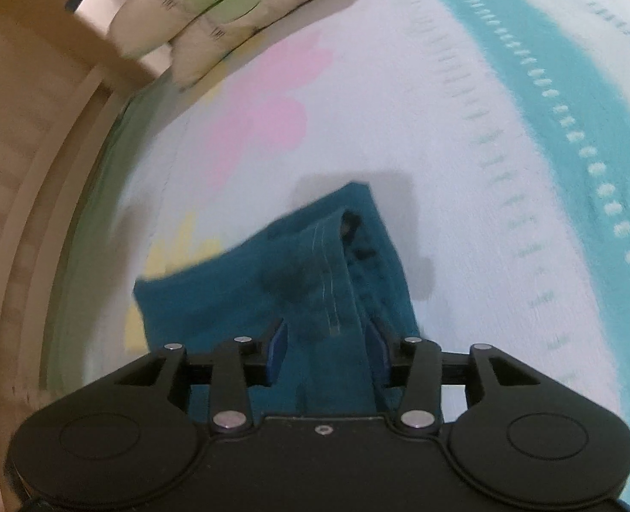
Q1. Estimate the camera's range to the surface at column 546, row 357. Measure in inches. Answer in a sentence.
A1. The estimated depth of the surface at column 546, row 357 from the camera is 5.3 in.

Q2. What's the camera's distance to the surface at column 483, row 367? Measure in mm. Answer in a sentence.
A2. Measured from the camera, the surface at column 483, row 367 is 75 mm away.

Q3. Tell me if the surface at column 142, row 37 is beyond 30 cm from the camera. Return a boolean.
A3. true

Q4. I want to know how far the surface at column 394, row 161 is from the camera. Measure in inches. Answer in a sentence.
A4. The camera sees the surface at column 394, row 161 at a depth of 9.8 in.

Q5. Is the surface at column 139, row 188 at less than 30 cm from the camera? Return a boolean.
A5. false

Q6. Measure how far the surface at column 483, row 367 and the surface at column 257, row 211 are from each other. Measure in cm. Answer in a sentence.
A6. The real-world distance between the surface at column 483, row 367 and the surface at column 257, row 211 is approximately 29.3 cm.

